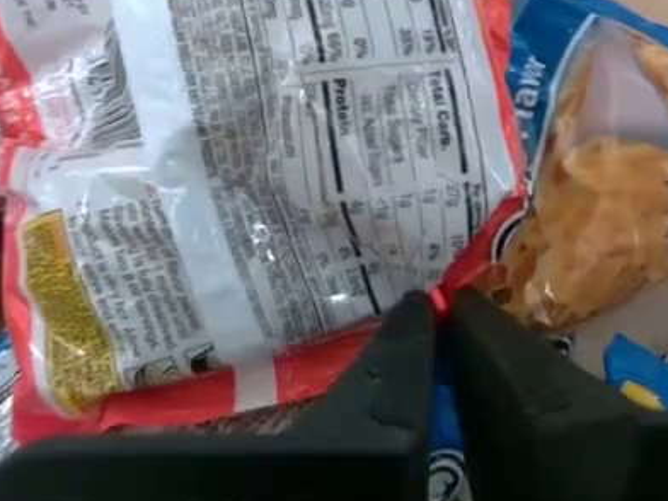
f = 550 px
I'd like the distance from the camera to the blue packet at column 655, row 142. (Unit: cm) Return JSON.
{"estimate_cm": 11.3}
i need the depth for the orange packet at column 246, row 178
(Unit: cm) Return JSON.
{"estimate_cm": 10.4}
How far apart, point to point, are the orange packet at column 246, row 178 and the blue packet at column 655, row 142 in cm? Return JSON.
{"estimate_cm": 8.6}
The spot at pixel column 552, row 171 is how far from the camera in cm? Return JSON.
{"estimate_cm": 11.5}
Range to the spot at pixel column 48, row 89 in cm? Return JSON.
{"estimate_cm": 11.6}
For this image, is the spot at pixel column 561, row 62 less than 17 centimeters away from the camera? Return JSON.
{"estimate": true}
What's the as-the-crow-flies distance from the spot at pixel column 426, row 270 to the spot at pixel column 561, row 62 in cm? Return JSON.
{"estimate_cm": 5.7}
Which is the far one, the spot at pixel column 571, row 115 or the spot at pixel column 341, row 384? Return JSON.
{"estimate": "spot at pixel column 571, row 115"}
